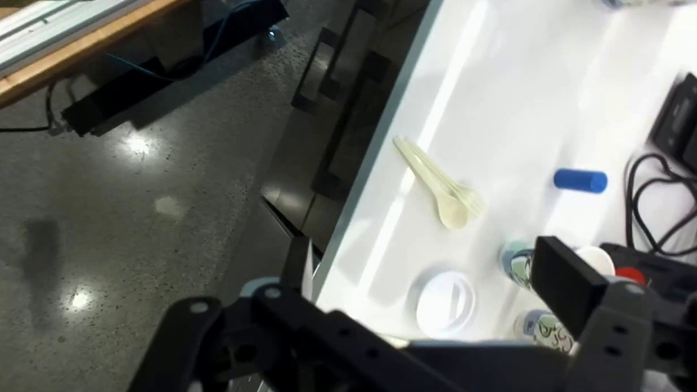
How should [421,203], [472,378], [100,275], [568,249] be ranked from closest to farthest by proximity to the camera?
[472,378]
[568,249]
[421,203]
[100,275]

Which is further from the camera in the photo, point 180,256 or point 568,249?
point 180,256

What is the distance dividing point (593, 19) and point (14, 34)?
0.72 meters

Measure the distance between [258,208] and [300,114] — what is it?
40.6 centimetres

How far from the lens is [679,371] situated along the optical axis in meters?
0.11

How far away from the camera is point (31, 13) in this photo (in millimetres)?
456

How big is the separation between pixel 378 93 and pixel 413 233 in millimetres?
232

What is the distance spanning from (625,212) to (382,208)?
0.42m

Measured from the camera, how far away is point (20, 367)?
1.21m

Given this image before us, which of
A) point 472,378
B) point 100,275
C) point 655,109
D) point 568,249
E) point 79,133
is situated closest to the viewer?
point 472,378

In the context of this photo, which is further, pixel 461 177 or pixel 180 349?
pixel 461 177

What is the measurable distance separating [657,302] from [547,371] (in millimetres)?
49

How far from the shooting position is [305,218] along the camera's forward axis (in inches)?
28.88

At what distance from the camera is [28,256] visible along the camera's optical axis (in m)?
1.19

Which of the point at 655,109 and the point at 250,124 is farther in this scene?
the point at 250,124

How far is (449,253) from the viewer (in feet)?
1.74

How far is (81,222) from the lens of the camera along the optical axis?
122.4 cm

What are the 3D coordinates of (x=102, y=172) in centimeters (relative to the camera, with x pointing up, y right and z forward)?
(7.0, -73.3, 122.7)

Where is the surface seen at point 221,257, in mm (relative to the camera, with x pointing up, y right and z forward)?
(-202, -418, 1358)

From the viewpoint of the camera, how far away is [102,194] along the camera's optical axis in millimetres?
1233

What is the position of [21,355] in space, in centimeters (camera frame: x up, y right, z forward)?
(-47.0, -96.3, 120.8)

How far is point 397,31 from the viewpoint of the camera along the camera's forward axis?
66.8 centimetres

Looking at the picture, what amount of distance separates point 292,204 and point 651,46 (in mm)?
647
